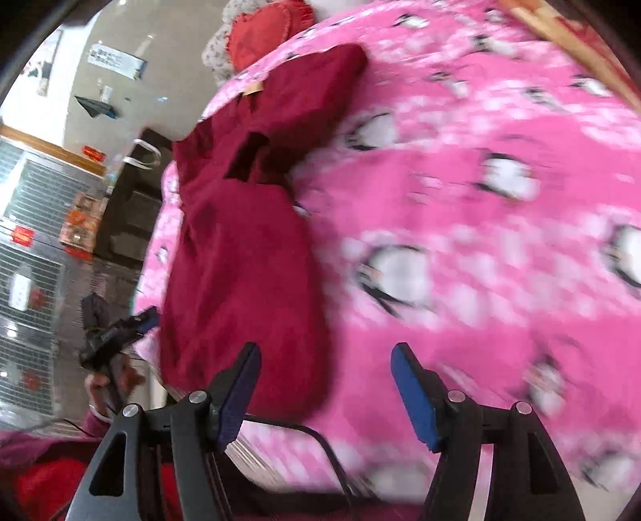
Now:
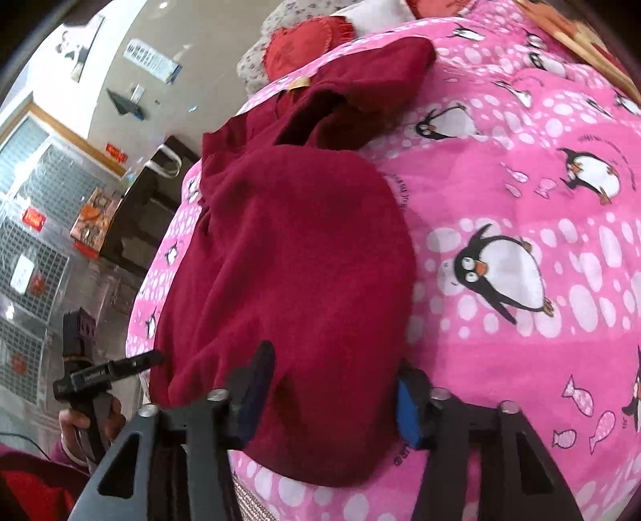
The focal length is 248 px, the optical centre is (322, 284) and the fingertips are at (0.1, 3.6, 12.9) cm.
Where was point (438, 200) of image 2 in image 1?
[351, 214]
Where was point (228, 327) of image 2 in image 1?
[213, 318]
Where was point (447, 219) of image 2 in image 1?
[356, 231]
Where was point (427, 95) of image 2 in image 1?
[358, 102]
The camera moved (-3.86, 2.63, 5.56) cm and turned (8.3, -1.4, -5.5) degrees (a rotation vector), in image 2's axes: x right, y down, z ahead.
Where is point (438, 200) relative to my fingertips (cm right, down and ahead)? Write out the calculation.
Same point in image 1: (351, 214)
Lens distortion: too large to triangulate
Estimated depth ≈ 13.0 cm
Right of the camera ≈ 6.9 cm
Down from the camera ≈ -5.0 cm
From the fingertips = (right, down, depth) - fingertips = (6.9, -5.0, 13.0) - (0.1, 3.6, 12.9) = (6.8, -8.6, 0.1) cm
Is that point where the fingertips would close? no
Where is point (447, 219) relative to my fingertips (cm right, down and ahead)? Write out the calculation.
Same point in image 1: (356, 231)
Lens distortion: too large to triangulate
Estimated depth ≈ 12.2 cm
Right of the camera ≈ 6.9 cm
Down from the camera ≈ -3.6 cm
From the fingertips = (right, down, depth) - fingertips = (6.9, -3.6, 12.2) - (0.1, 3.6, 12.9) = (6.8, -7.2, -0.7) cm
Is that point where the fingertips would close? no
